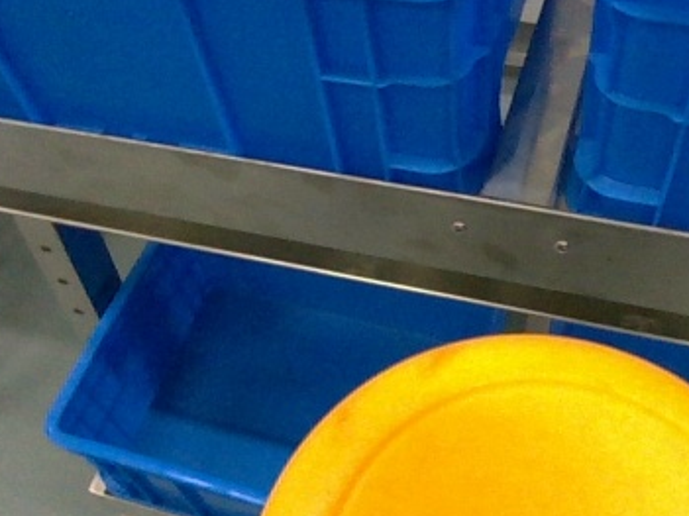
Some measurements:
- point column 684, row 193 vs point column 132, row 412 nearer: point column 684, row 193
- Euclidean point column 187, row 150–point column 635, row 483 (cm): 42.0
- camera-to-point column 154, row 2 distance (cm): 40.2
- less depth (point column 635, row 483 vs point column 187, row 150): point column 635, row 483
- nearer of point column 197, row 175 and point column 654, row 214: point column 654, row 214
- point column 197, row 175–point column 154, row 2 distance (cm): 11.1
